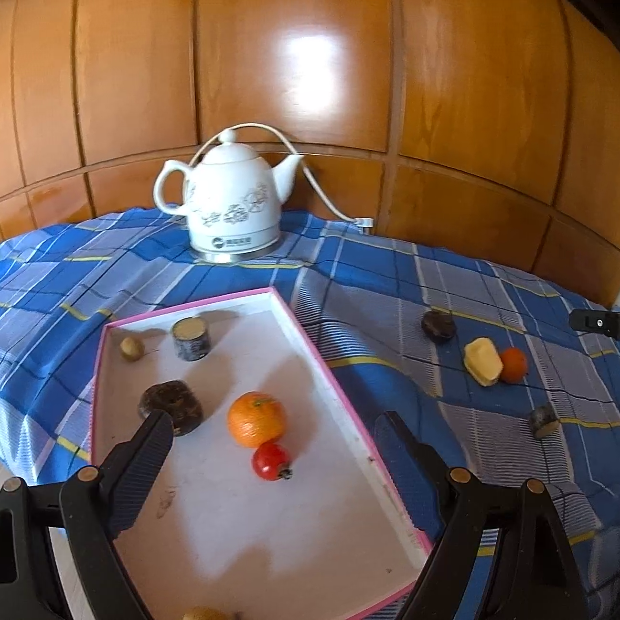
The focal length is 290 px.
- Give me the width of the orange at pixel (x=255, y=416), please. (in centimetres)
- approx. 4.1cm
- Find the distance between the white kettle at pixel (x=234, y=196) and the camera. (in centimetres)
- approx. 36.9cm
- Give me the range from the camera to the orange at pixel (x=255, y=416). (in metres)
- approx. 0.189m
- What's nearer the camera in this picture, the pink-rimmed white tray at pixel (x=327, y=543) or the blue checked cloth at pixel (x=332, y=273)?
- the pink-rimmed white tray
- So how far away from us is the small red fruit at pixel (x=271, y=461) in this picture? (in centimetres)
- approx. 17.4cm
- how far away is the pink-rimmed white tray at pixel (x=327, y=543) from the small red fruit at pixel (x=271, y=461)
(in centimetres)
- approx. 6.7cm
